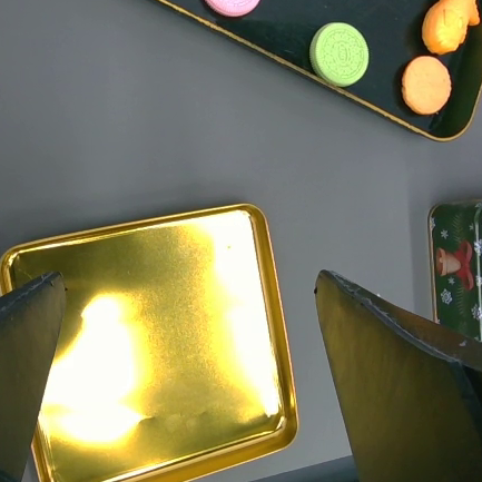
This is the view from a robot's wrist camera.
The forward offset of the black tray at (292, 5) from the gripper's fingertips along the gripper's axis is 23.5 centimeters.
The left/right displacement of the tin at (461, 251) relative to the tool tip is 20.0 centimeters right.
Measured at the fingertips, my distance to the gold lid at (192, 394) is 17.7 centimeters.
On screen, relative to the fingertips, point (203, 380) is lower.
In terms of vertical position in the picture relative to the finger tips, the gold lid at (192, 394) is further down.
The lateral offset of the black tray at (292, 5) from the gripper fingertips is 7.2 centimeters right.
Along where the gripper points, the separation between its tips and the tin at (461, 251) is 11.1 centimeters.
